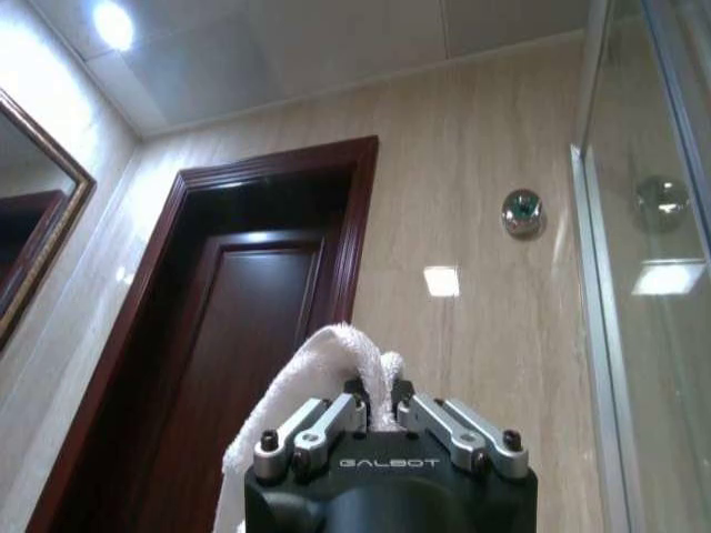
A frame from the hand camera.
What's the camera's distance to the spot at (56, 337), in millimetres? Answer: Roughly 1242 millimetres from the viewpoint.
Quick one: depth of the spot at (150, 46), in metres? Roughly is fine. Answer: 1.32 metres, roughly.
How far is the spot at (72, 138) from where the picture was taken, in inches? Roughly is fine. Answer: I'd estimate 55 inches.
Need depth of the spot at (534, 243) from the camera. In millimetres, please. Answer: About 802 millimetres.
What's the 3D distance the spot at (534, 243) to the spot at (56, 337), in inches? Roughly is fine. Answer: Just about 60 inches.
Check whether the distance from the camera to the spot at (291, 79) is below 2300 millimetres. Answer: yes
